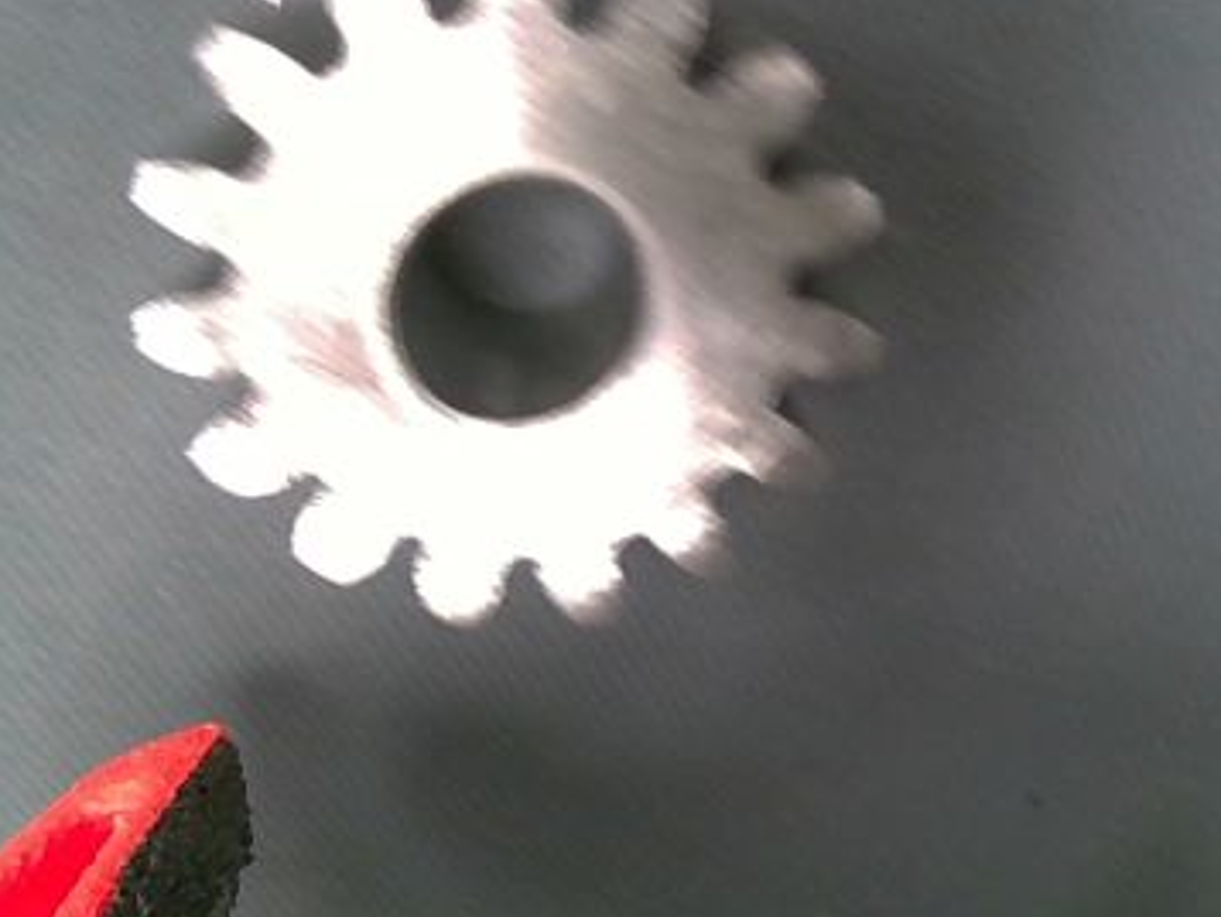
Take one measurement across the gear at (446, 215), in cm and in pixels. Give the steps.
Physical size ≈ 3.8 cm
Edges: (245, 36), (733, 471)
Size in the image = sqrt((733 - 245)^2 + (471 - 36)^2) = 654 px
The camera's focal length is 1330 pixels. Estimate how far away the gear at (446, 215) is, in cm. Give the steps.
Depth = focal length * physical size / size in the image = 1330 * 3.8 / 654 = 7.7 cm
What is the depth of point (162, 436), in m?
0.104
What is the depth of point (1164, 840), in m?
0.132
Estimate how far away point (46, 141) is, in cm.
9.5
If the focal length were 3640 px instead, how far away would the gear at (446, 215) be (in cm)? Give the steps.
Depth = focal length * physical size / size in the image = 3640 * 3.8 / 654 = 21.1 cm
